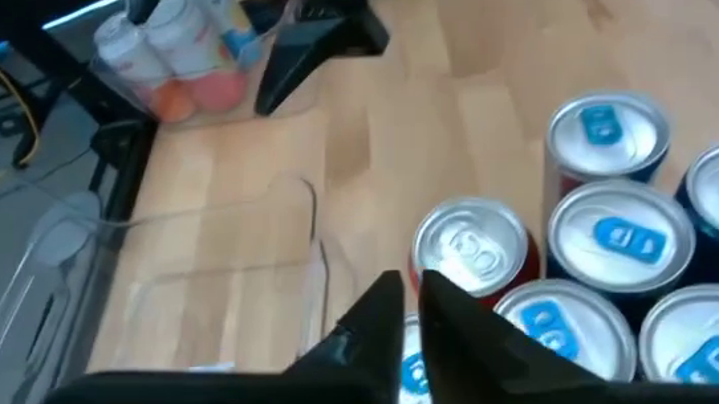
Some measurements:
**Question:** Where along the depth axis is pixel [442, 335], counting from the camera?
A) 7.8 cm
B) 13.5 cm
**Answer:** A) 7.8 cm

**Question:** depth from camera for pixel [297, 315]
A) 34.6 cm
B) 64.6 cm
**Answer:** A) 34.6 cm

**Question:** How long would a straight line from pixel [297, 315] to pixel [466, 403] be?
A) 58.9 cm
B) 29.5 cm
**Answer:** B) 29.5 cm

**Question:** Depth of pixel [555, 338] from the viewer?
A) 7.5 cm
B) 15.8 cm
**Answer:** B) 15.8 cm

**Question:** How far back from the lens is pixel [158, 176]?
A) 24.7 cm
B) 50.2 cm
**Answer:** B) 50.2 cm

